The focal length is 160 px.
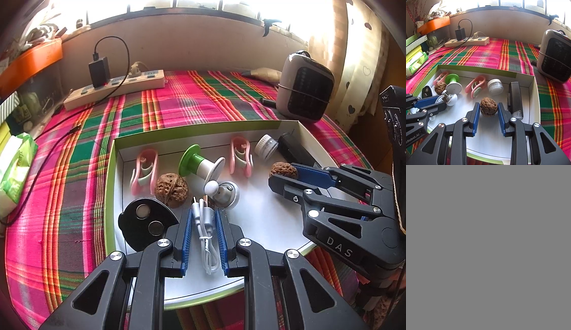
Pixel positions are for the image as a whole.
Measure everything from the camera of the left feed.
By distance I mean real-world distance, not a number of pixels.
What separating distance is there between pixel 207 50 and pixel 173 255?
0.526 meters

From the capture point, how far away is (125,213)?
10.0 cm

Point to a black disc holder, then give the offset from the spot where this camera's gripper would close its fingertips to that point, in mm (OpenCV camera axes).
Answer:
(143,223), offset (-41, 1, -31)

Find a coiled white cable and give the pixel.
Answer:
(206,230)

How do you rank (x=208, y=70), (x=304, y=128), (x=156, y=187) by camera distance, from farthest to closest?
(x=208, y=70), (x=304, y=128), (x=156, y=187)

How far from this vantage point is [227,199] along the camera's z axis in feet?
0.405

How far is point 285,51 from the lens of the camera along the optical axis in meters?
0.395

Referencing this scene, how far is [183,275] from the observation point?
65mm

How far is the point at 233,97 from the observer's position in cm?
29.1

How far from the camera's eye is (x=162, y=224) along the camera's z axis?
0.101 m

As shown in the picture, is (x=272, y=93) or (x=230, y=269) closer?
(x=230, y=269)

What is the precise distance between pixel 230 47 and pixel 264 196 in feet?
1.602

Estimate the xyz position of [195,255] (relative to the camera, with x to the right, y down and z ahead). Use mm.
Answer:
(-5, 65, 110)

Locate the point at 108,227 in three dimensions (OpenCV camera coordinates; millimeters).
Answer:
(-62, 37, 85)

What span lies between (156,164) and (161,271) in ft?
0.318

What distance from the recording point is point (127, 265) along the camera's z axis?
62mm

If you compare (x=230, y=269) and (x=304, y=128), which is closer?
(x=230, y=269)

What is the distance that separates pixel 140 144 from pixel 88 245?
0.369 ft

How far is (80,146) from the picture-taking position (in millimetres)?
174
